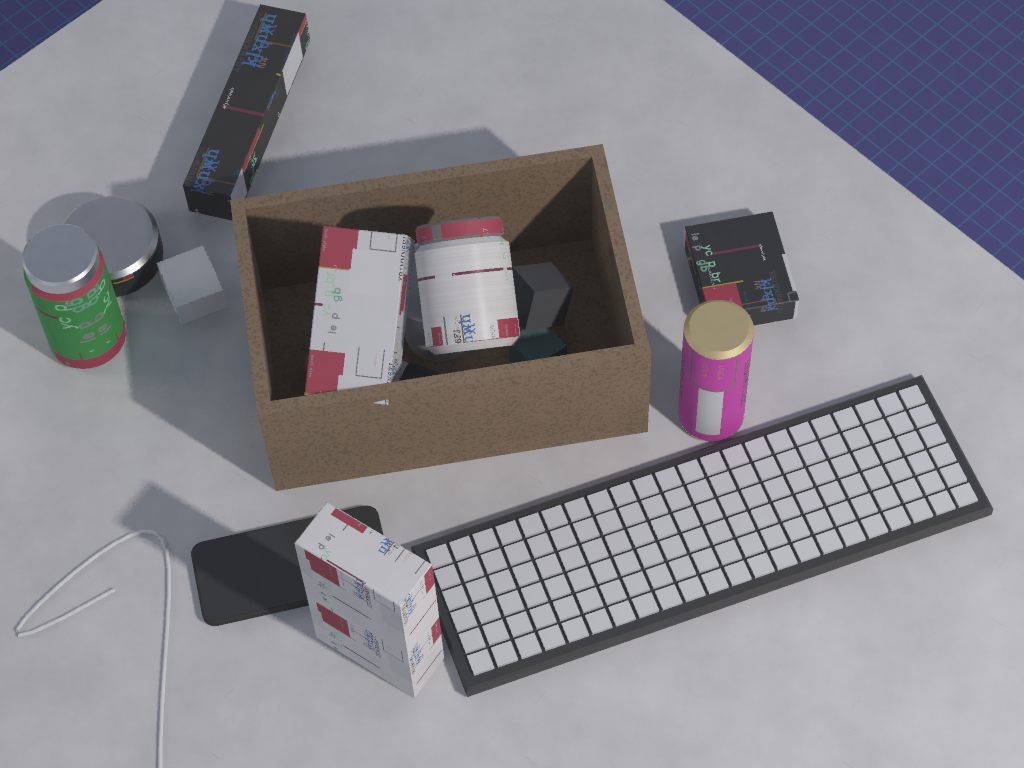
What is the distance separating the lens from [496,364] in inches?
75.60

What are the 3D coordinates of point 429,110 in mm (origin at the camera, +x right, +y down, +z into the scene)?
(-72, -239, 2058)

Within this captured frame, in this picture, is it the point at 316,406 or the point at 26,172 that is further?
the point at 26,172

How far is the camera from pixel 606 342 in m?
1.928

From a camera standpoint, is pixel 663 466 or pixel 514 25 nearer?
pixel 663 466

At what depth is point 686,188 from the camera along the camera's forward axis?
79.06 inches

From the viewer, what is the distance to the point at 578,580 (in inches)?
70.98

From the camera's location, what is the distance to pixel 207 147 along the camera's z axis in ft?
6.547

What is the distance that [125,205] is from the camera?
6.471 ft

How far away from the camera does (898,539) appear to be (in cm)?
181.7

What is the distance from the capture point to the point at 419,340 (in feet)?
6.200

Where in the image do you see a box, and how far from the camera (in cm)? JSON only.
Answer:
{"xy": [371, 599], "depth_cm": 166.1}

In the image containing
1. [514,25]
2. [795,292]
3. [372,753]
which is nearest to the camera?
[372,753]

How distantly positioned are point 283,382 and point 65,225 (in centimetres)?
21.6

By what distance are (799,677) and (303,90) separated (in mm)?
691

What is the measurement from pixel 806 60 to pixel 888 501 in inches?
58.44

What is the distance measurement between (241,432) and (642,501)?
0.329 m

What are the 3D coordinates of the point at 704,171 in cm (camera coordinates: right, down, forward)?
(16.5, -18.2, 201.7)
